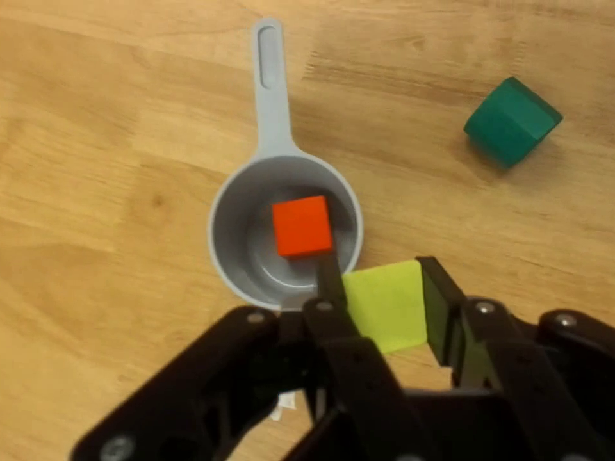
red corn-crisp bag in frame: false
yellow block in view: true
